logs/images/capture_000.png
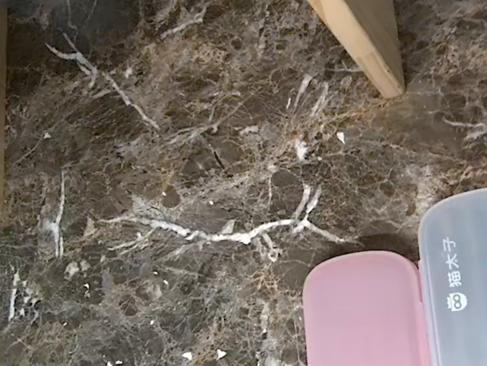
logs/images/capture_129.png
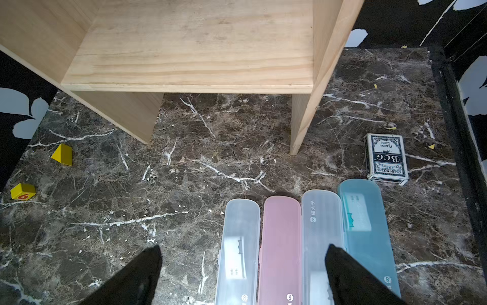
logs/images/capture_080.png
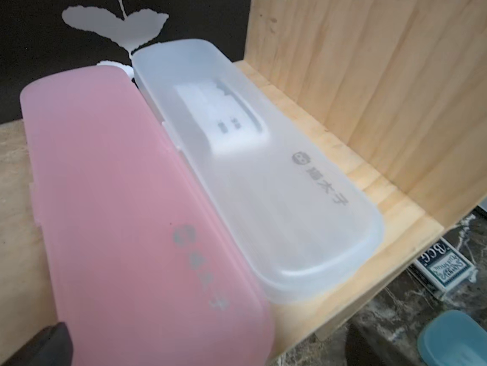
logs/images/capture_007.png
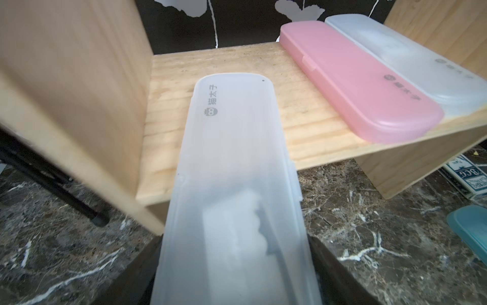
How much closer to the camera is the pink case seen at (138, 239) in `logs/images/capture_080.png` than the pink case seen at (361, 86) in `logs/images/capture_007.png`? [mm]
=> 40
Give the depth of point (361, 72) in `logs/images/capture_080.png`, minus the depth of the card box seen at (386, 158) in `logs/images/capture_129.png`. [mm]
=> -171
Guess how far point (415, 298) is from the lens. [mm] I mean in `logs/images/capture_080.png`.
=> 378
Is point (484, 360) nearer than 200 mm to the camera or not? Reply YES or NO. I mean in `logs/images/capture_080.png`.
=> NO
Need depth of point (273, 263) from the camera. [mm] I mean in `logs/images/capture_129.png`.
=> 325
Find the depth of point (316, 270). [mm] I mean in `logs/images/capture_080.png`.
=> 126
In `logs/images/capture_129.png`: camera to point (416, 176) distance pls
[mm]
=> 350
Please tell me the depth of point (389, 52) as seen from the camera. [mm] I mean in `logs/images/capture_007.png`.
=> 201
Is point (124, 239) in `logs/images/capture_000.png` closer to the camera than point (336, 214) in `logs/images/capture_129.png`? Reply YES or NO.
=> NO
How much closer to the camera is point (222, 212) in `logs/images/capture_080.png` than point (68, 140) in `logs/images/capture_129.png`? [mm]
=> 371
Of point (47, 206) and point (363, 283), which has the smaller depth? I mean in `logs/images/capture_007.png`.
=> point (363, 283)
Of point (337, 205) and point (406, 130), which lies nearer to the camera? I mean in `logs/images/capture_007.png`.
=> point (406, 130)
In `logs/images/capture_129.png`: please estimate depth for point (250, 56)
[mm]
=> 234
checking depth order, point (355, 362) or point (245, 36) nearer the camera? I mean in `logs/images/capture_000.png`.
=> point (355, 362)
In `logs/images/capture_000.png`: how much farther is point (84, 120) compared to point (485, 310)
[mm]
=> 234
